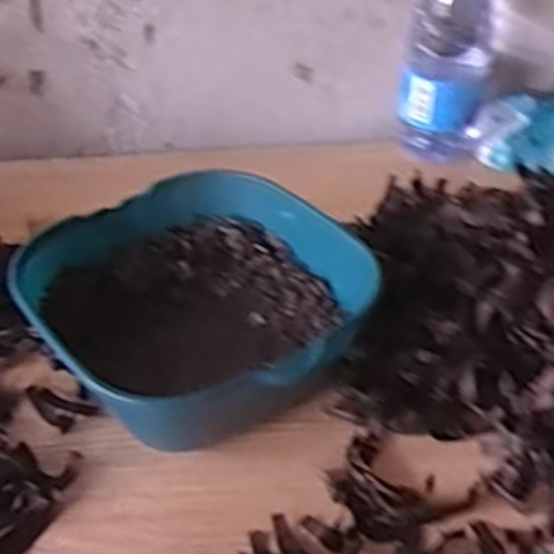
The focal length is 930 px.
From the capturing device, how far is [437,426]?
59.5cm

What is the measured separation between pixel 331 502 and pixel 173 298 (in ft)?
0.60

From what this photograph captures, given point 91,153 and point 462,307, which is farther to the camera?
point 91,153

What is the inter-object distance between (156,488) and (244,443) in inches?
2.49

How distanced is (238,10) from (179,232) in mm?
253

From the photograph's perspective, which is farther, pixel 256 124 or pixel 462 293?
pixel 256 124

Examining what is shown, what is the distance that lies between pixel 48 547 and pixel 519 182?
50.2 cm

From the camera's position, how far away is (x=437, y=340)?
62.3 cm

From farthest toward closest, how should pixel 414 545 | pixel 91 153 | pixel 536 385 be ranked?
pixel 91 153, pixel 536 385, pixel 414 545

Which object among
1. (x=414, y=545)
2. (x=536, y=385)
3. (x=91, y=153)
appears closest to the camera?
(x=414, y=545)

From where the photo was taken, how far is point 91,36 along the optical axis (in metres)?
0.82

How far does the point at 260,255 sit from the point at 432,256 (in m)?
0.12

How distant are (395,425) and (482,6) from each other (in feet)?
1.27

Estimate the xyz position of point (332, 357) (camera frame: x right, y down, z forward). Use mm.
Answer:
(33, 49, 567)

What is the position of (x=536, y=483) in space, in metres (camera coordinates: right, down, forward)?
(0.153, 0.123, 0.564)

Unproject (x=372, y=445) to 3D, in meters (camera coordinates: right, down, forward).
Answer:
(0.060, 0.106, 0.589)

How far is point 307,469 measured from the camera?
573 millimetres

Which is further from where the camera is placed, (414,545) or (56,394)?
(56,394)

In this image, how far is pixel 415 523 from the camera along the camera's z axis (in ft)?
1.77

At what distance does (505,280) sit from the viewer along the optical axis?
63.1cm

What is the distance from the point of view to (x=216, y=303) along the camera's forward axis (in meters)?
0.66

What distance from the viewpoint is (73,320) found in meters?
0.62

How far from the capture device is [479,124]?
0.85 metres
